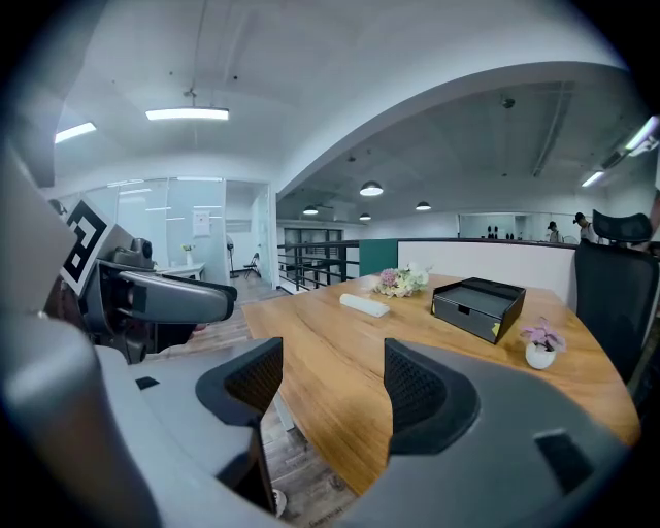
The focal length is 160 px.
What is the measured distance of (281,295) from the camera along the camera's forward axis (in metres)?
2.894

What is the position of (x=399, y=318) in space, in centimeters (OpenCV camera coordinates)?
(19.0, 15.1, 40.6)

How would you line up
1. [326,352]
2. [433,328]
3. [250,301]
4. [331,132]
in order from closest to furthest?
[326,352], [433,328], [331,132], [250,301]

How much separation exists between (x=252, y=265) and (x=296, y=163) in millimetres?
3575

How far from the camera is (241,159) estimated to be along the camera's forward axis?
2.574 meters

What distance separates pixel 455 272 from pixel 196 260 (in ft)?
11.643

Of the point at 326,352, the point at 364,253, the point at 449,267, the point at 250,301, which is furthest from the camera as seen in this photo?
the point at 250,301

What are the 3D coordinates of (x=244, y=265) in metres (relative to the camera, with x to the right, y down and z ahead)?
(-2.920, 0.042, 4.854)

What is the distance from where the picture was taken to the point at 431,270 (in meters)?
0.892

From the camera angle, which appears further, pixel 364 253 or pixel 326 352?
pixel 364 253

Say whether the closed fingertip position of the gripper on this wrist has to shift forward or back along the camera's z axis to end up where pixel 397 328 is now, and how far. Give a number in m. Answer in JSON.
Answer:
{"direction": "forward", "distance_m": 0.249}

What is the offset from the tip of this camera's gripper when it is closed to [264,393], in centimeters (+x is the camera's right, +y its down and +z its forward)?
(-2.9, 1.7, -4.0)

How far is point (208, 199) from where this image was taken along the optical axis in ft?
7.732

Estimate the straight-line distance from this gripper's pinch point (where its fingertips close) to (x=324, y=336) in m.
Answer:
0.266

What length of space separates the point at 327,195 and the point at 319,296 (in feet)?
19.281

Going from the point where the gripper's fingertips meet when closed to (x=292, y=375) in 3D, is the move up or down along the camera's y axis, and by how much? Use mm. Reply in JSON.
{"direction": "down", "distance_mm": 136}

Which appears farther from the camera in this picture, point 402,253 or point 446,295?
point 402,253

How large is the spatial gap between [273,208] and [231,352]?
3.499 meters

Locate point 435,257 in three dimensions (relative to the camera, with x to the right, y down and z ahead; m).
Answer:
(0.643, -0.043, 0.864)

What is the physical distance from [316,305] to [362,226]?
635.9cm

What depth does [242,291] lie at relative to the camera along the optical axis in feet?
10.302

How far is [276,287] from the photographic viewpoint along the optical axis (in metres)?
3.325

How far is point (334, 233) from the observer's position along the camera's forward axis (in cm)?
616.6

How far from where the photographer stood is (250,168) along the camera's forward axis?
2702mm

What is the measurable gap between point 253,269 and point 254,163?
3.488 meters

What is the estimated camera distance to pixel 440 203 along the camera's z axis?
14.325ft

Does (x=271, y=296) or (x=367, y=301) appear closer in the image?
(x=367, y=301)
